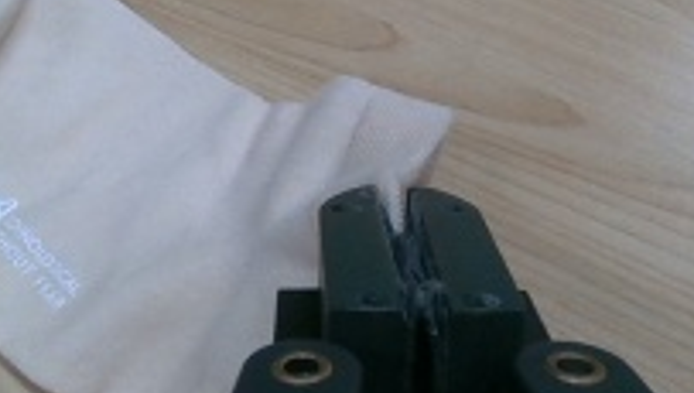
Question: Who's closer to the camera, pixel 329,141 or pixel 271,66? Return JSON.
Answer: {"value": "pixel 329,141"}

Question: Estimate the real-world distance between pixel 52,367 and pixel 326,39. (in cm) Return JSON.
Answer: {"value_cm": 10.5}

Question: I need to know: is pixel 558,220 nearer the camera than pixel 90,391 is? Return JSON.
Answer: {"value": false}

